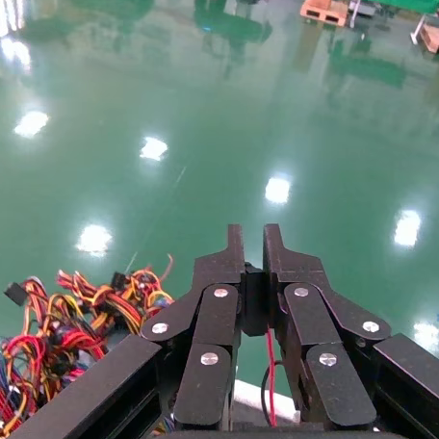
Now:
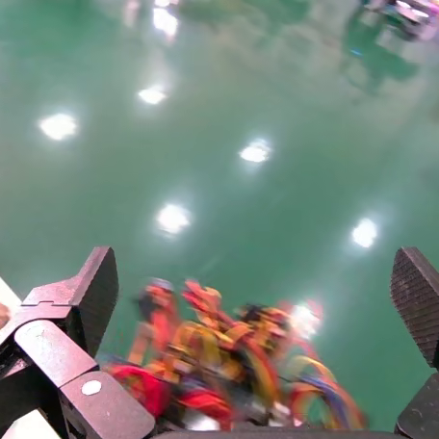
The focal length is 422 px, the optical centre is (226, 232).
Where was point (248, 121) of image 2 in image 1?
[133, 121]
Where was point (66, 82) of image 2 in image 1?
out of view
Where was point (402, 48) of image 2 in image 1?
[250, 11]
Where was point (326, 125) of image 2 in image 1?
[204, 103]
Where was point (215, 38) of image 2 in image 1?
[72, 51]
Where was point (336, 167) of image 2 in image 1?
[223, 139]
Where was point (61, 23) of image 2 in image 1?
out of view
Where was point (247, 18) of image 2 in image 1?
[99, 23]
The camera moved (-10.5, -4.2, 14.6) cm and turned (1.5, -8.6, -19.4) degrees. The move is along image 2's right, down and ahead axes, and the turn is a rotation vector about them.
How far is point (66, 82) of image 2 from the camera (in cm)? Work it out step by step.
Same point in image 1: out of view, so can't triangulate
Depth by eye ~ 242.6 cm
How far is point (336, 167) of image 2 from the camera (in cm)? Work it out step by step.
Same point in image 1: (223, 139)
Lens distortion: small
Corrected for the turn = (223, 139) rotated by (-1.5, 8.6, 19.4) degrees = (315, 164)
Shift in x = 315 - 336 = -21 px
Pixels from centre = 315 - 226 = 89 px
Depth = (focal length * move right - pixels from centre * move ahead) / shift = (422 * (-10.5) - 89 * 14.6) / (-21) = (-4431 - 1299.4) / (-21) = -5730.4 / (-21) = 272.9 cm
